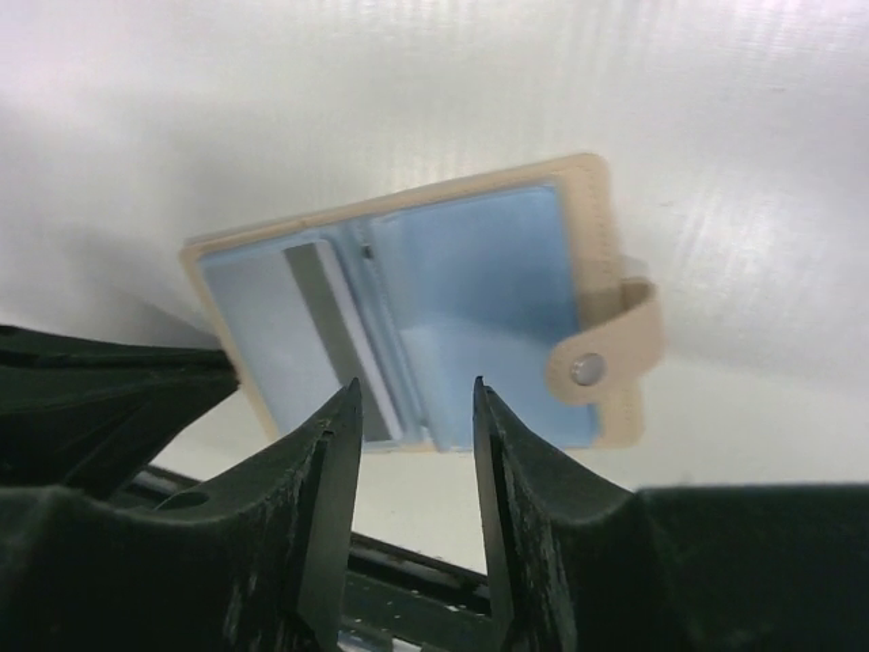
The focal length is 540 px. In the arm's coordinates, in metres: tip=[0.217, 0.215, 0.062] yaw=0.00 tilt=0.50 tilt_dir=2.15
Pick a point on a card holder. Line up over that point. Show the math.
Card holder: pixel (424, 291)
Where the gripper would land: (460, 324)
Error right in the image ≈ -0.013 m
Error up in the image ≈ 0.012 m
Image right, in the arm's axes = (cos(yaw), sin(yaw)) = (cos(0.00), sin(0.00)) = (1.000, 0.000)
Image up, in the arm's axes = (-sin(yaw), cos(yaw)) = (0.000, 1.000)
Move = error right × image right + error up × image up = -0.013 × (1.000, 0.000) + 0.012 × (0.000, 1.000) = (-0.013, 0.012) m
New position = tip + move = (0.217, 0.215) + (-0.013, 0.012) = (0.204, 0.227) m
Length of the move = √((-0.013)² + 0.012²) = 0.018 m
Lined up already (within 0.02 m)? 0.018 < 0.02, so yes
